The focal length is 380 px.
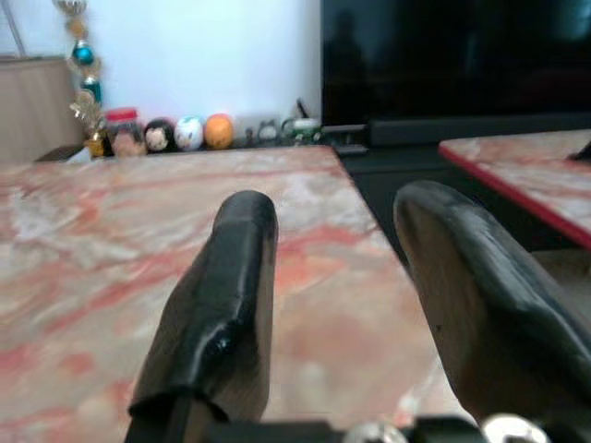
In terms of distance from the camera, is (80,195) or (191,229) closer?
(191,229)

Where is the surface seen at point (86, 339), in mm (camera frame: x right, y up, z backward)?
(-158, -95, -281)

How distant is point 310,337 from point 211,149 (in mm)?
1102

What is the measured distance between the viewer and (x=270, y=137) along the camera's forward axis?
4.360ft

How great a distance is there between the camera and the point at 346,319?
0.288m

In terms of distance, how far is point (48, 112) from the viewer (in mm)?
1094

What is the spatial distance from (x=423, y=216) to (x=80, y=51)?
56.45 inches

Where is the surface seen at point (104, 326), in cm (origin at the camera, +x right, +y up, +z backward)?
(-14.9, -8.9, -29.3)

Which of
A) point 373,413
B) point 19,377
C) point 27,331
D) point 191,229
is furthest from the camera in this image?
point 191,229

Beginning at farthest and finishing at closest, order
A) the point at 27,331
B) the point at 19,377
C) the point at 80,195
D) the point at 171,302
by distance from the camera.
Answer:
the point at 80,195 > the point at 27,331 > the point at 19,377 > the point at 171,302

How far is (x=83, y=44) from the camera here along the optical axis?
1204mm

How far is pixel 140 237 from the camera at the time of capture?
42.2 centimetres

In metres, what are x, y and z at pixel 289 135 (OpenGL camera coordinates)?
(-0.015, 0.285, -1.339)

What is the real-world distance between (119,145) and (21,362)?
103.5cm

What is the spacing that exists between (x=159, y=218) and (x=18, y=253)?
0.495 feet

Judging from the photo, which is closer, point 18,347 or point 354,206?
point 18,347

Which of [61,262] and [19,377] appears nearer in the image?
[19,377]

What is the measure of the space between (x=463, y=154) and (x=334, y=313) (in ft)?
1.603

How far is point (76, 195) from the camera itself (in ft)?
1.818

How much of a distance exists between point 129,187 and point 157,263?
247mm

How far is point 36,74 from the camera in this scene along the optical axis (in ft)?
3.478

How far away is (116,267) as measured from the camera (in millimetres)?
370

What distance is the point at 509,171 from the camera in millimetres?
564
